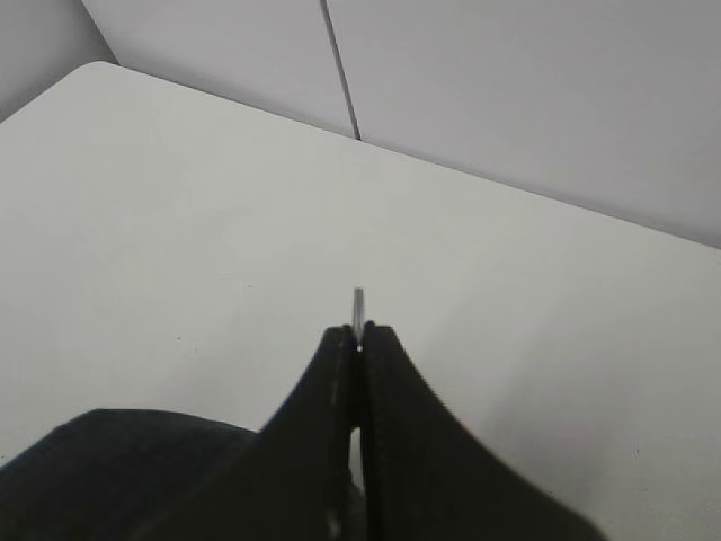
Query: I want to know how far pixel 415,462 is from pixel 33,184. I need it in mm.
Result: 578 mm.
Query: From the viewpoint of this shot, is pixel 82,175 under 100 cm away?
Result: Yes.
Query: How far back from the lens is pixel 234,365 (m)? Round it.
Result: 0.36 m.
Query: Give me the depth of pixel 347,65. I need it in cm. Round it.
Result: 43 cm.
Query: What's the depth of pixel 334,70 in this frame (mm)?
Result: 440 mm.
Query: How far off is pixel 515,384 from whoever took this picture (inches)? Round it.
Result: 12 in.
